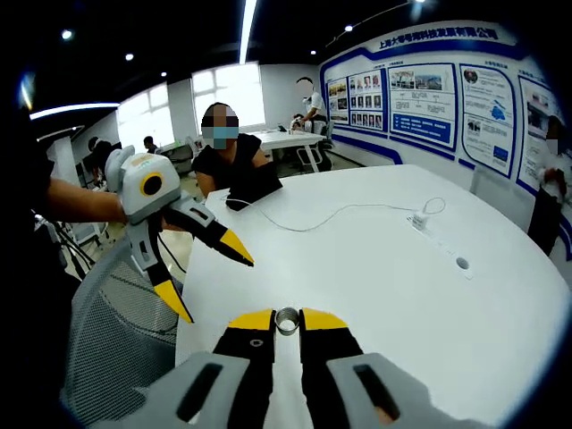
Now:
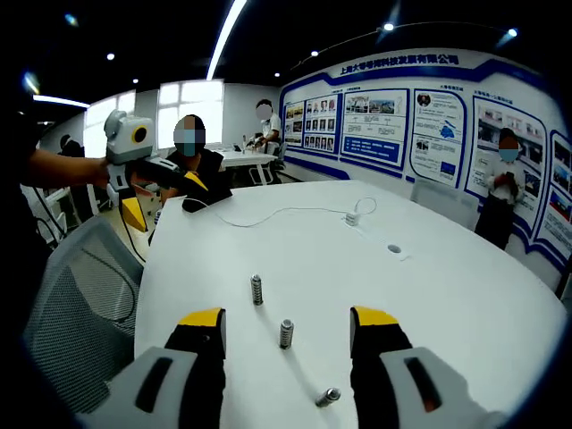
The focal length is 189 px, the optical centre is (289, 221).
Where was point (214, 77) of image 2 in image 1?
[248, 60]
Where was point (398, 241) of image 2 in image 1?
[467, 253]
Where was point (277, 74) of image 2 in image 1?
[313, 52]
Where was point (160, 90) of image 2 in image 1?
[192, 79]
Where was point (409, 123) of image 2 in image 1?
[459, 101]
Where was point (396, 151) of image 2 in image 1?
[447, 131]
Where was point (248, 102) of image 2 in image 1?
[287, 81]
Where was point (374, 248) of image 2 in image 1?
[442, 261]
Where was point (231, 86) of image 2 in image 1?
[267, 67]
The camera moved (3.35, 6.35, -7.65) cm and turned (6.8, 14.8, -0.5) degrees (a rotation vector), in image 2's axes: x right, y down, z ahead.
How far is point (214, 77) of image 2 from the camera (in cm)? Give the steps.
In image 1: (248, 60)
Lens distortion: too large to triangulate
Depth ≈ 330.7 cm
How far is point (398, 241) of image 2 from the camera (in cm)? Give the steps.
In image 1: (467, 253)
Lens distortion: too large to triangulate
Depth ≈ 48.6 cm
